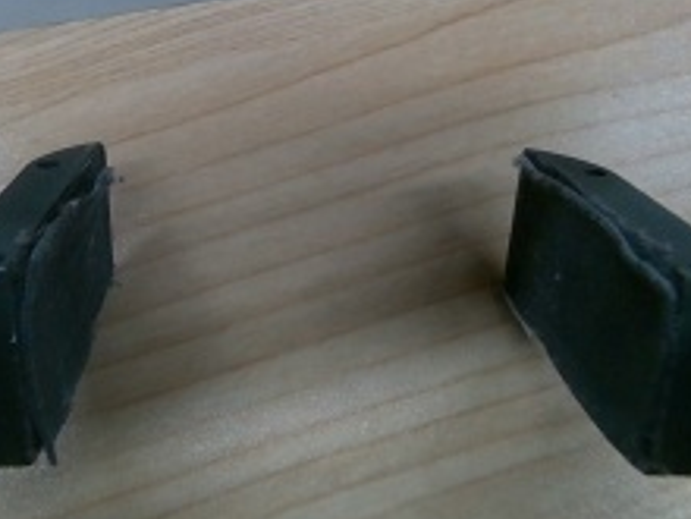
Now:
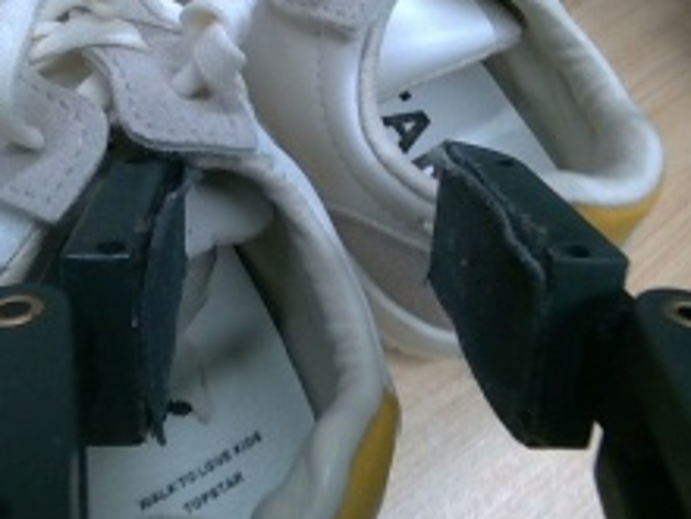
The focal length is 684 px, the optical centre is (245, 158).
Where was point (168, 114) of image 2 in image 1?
out of view
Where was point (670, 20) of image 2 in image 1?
out of view
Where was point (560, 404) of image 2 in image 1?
on the gripper
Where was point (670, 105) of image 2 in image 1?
out of view
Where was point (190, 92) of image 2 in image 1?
out of view
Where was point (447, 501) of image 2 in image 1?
out of view
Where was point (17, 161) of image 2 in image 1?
out of view
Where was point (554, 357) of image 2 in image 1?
on the gripper
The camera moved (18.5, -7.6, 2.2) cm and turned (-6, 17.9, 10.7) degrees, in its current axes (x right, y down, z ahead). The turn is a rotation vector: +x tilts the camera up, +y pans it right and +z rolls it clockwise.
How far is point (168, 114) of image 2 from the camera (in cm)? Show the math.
In image 1: out of view, so can't triangulate
Depth ≈ 8.3 cm
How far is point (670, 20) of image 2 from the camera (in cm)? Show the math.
In image 1: out of view, so can't triangulate
Depth ≈ 22.2 cm
